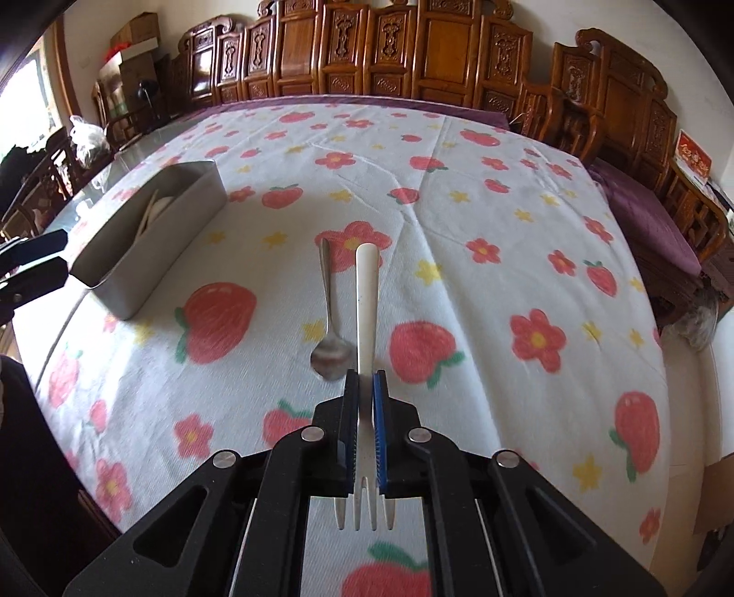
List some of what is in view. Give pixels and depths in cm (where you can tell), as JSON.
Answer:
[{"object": "white fork", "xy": [368, 294]}, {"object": "strawberry tablecloth", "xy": [505, 285], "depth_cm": 22.8}, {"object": "metal spoon", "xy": [328, 318], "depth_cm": 21.1}]

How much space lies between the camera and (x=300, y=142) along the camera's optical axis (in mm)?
408

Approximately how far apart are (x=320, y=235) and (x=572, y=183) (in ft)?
1.450

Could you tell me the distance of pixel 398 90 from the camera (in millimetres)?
960

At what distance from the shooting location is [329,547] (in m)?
0.121

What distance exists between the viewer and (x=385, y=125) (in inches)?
17.57

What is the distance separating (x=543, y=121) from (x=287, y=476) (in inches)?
35.21

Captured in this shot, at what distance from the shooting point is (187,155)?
437 mm

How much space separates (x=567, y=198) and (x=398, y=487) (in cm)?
45.0

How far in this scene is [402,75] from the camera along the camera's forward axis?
0.901 metres

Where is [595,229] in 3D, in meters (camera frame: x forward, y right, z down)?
(0.286, 0.321, -0.112)

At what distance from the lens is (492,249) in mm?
253

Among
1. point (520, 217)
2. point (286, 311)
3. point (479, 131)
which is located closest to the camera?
point (286, 311)

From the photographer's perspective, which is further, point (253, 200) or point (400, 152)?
point (400, 152)

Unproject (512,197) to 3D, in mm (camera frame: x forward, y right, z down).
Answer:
(311, 191, -146)

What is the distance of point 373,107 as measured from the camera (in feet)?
1.732

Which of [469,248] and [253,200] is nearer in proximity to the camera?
[469,248]

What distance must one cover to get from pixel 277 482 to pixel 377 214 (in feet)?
0.877
